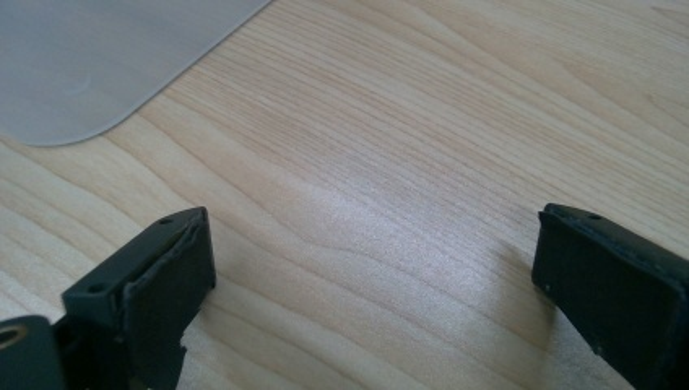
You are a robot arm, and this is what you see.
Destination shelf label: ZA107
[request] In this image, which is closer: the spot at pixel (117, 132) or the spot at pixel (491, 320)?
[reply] the spot at pixel (491, 320)
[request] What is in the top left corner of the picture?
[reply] A smooth, greyish, translucent-looking item with a rounded corner
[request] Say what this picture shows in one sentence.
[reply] The picture shows two open black gripper jaws over a light wood-grain surface, with part of a smooth greyish item at the top left.
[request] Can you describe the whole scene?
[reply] A pale surface with wood grain fills most of the view, with a soft patch of light reflecting near the middle. Two black gripper jaws reach in from the lower left and lower right, with nothing between them. A smooth greyish item with a rounded corner lies at the top left.
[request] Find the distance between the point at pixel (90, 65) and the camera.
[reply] 5.3 in
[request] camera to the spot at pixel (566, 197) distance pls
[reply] 4.3 in
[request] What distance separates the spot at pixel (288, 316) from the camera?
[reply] 3.7 in
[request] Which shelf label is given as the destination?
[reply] The destination shelf label is ZA107.
